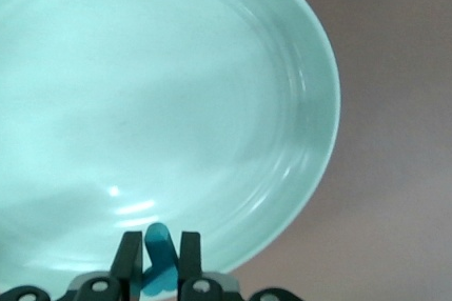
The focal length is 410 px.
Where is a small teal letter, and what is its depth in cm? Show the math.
Location: (157, 257)
Edge pixels: (159, 292), (163, 224)
Size in pixels = √((163 − 159)² + (292 − 224)²) = 68 px
True size ≈ 2.5 cm
Distance from the camera = focal length × true size ÷ size in pixels = 410 × 2.5 ÷ 68 = 15.1 cm
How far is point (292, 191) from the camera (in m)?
0.221
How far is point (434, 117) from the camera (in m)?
0.244
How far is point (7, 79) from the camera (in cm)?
16.9
